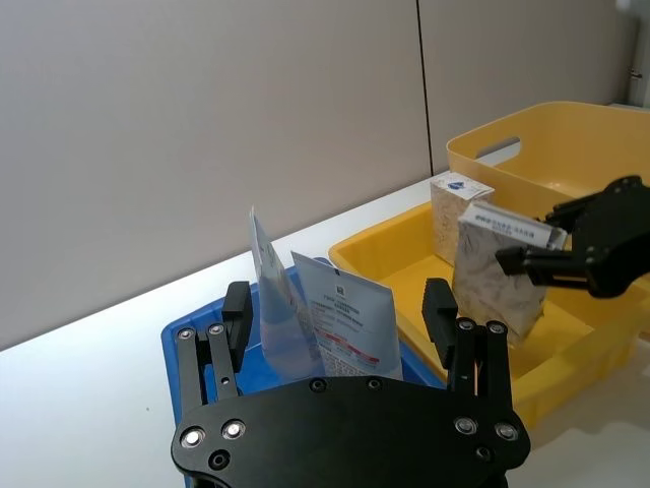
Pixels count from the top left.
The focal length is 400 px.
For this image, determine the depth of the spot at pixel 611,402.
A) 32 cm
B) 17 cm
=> A
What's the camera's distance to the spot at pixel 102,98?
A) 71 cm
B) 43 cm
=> B
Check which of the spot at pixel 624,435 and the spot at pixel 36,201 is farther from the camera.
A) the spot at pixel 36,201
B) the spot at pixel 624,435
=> A
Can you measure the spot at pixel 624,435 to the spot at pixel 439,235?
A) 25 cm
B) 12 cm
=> A
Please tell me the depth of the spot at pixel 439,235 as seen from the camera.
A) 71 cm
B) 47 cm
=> B
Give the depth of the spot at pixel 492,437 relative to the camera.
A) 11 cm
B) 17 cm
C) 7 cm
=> A
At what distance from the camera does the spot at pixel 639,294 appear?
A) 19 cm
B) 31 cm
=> B
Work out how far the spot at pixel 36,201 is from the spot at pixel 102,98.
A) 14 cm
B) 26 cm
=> A
